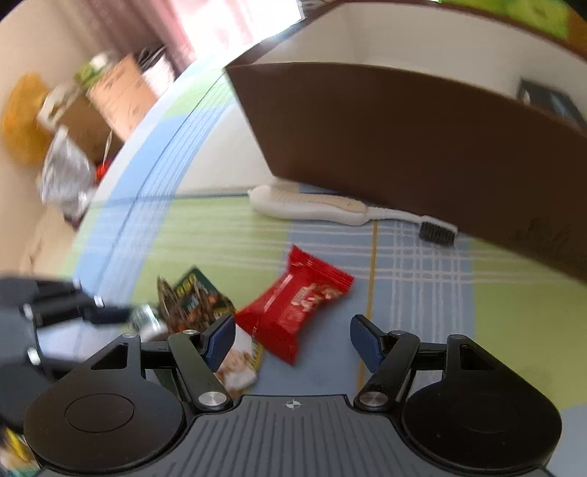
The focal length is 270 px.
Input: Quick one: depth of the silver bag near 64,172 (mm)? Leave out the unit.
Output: 760
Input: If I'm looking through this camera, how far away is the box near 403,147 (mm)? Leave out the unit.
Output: 147
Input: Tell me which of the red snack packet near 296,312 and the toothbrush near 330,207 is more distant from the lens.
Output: toothbrush
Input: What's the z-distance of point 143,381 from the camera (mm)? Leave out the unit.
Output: 58
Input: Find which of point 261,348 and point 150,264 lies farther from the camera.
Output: point 150,264
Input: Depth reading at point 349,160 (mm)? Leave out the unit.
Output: 184
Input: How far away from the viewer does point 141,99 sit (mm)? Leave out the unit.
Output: 994
